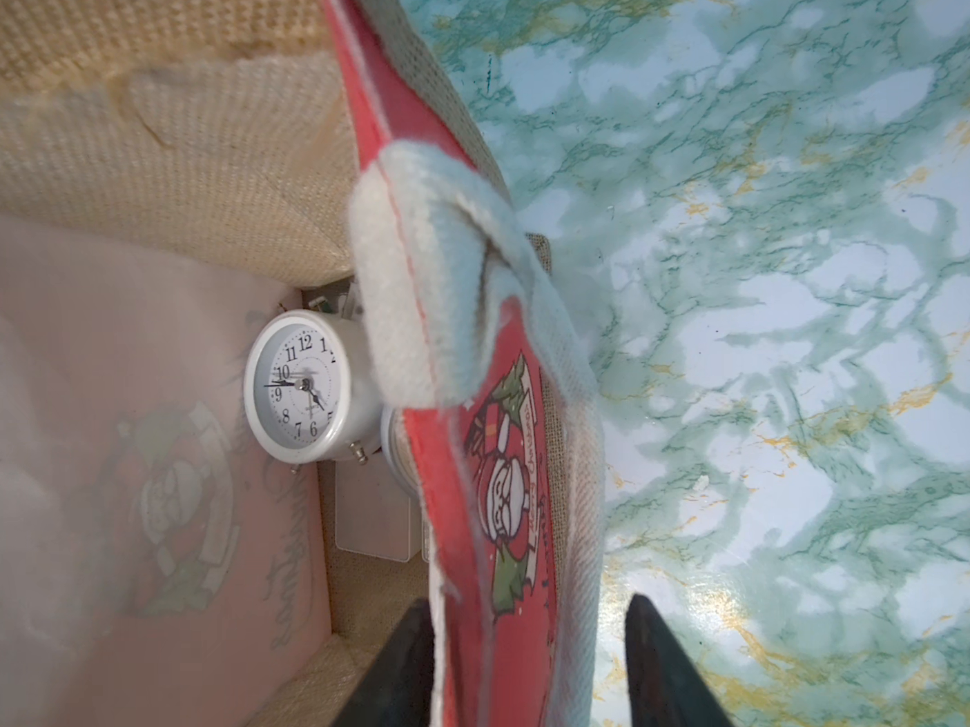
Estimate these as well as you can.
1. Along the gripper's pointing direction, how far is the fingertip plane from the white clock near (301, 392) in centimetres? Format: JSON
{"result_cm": 16.4}
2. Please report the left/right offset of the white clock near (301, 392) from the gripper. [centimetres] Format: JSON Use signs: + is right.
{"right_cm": -12.1}
